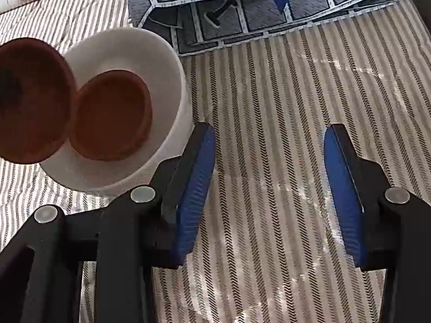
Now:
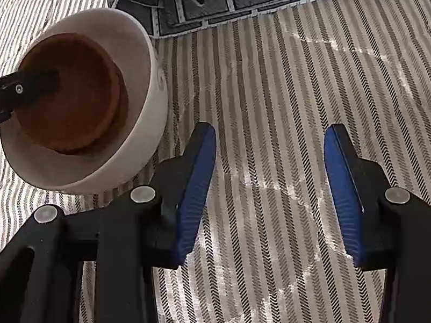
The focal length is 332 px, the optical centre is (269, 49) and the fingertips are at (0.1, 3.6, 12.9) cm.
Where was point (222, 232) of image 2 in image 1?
[240, 229]
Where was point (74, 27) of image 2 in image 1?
[103, 44]
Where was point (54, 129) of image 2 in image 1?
[93, 138]
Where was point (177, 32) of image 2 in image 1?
[195, 51]
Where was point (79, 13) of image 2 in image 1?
[107, 31]
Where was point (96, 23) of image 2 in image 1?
[126, 42]
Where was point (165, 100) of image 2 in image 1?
[191, 112]
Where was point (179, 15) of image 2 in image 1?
[197, 36]
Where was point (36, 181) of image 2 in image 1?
[75, 185]
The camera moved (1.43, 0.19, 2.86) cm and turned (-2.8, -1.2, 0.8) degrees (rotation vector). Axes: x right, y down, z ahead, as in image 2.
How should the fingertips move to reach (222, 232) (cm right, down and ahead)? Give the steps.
Match in image 1: (240, 229)
Lens distortion: too large to triangulate
Estimated depth ≈ 17.2 cm
Right of the camera ≈ -2.8 cm
Down from the camera ≈ 10.8 cm
Offset = (right, down, depth) - fingertips = (-2.8, 10.8, 17.2) - (0.1, 3.6, 12.9) = (-2.9, 7.2, 4.3) cm
Between the fingers? no
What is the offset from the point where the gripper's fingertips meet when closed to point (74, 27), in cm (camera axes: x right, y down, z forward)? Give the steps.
Match in image 1: (103, 44)
Lens distortion: too large to triangulate
Estimated depth ≈ 20.3 cm
Right of the camera ≈ -13.7 cm
Down from the camera ≈ -1.5 cm
Offset = (right, down, depth) - fingertips = (-13.7, -1.5, 20.3) - (0.1, 3.6, 12.9) = (-13.8, -5.1, 7.4) cm
Between the fingers? no
